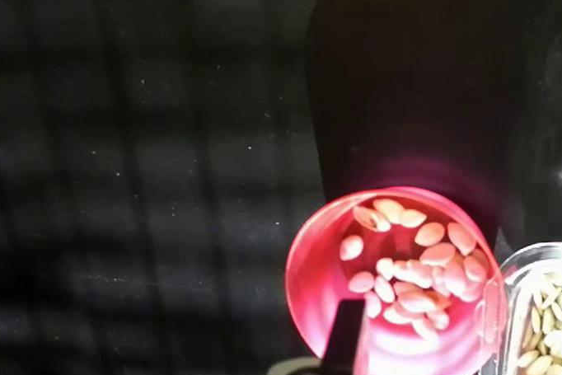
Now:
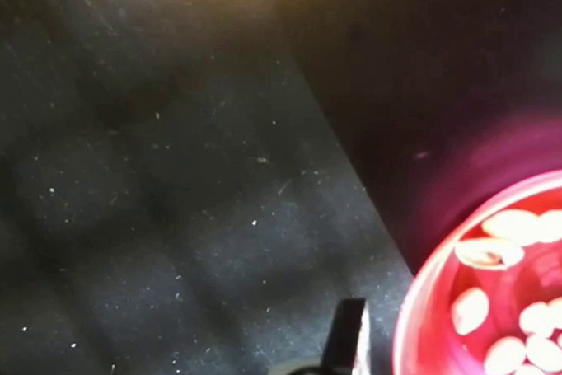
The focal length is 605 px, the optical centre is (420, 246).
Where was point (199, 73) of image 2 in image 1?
[249, 54]
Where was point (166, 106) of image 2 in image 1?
[224, 63]
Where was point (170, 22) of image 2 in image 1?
[244, 21]
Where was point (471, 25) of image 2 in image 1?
[405, 92]
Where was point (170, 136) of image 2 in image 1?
[221, 80]
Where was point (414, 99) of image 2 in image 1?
[362, 117]
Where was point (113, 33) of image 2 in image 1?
[211, 13]
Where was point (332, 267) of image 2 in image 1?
[284, 191]
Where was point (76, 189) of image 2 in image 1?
[156, 86]
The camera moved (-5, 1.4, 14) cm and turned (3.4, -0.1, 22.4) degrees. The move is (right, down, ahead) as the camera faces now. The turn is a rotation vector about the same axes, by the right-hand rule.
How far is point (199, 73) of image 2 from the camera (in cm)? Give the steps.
Match in image 1: (249, 54)
Lens distortion: small
Without the rotation = (249, 54) rotated by (-3.4, 0.1, -22.4) degrees = (200, 170)
Shift in y = 170 - 73 = 97 px
Pixels from centre = 170 - 246 = -76 px
Depth = (focal length * move down - pixels from centre * move ahead) / shift = (605 * 1.4 - (-76) * 14) / 97 = (847 - (-1064)) / 97 = 1911 / 97 = 19.7 cm
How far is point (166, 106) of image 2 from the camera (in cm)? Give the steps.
Match in image 1: (224, 63)
Lens distortion: small
Without the rotation = (224, 63) rotated by (-3.4, 0.1, -22.4) degrees = (180, 187)
Shift in y = 187 - 106 = 81 px
Pixels from centre = 187 - 246 = -59 px
Depth = (focal length * move down - pixels from centre * move ahead) / shift = (605 * 1.4 - (-59) * 14) / 81 = (847 - (-826)) / 81 = 1673 / 81 = 20.7 cm
